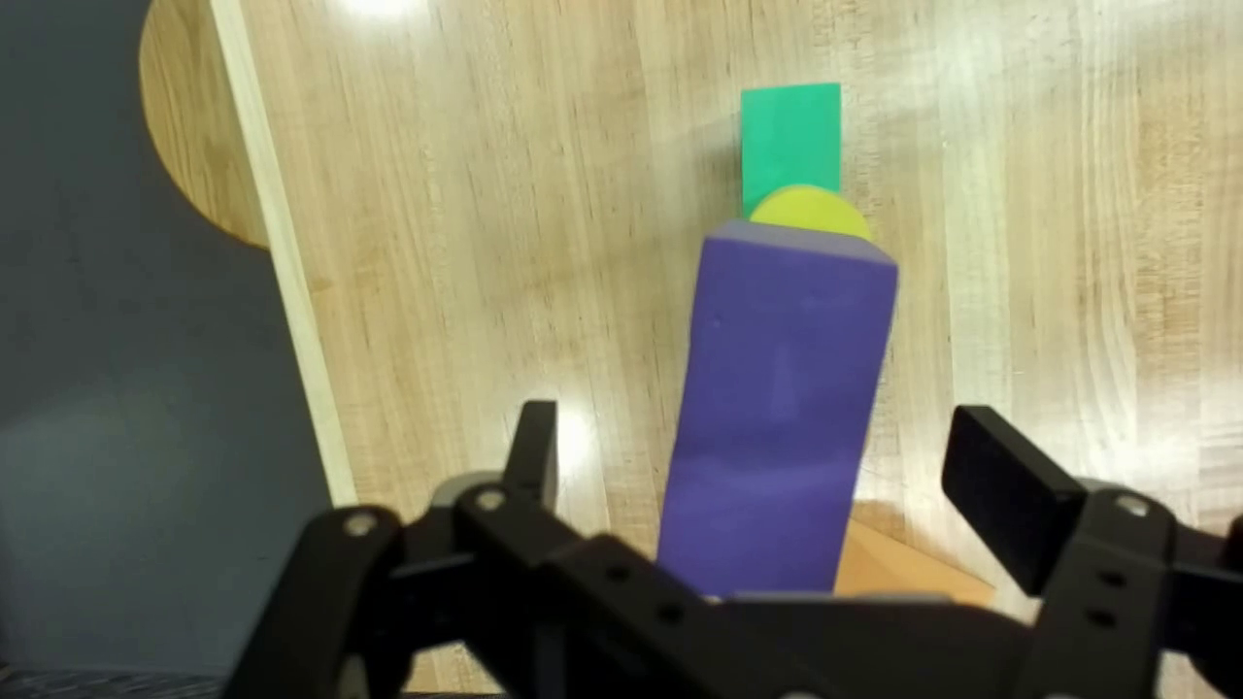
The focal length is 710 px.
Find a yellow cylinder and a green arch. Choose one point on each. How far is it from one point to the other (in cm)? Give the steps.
Yellow cylinder: pixel (810, 211), depth ≈ 20.5 cm
Green arch: pixel (792, 137), depth ≈ 27.1 cm
Difference across the image ≈ 4.3 cm
Depth difference = 27.1 − 20.5 = 6.6 cm
Straight-line distance = √(difference across the image² + depth difference²) = √(4.3² + 6.6²) = 7.9 cm
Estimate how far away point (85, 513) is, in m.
1.905
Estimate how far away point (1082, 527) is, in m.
0.106
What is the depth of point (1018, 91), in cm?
31.8
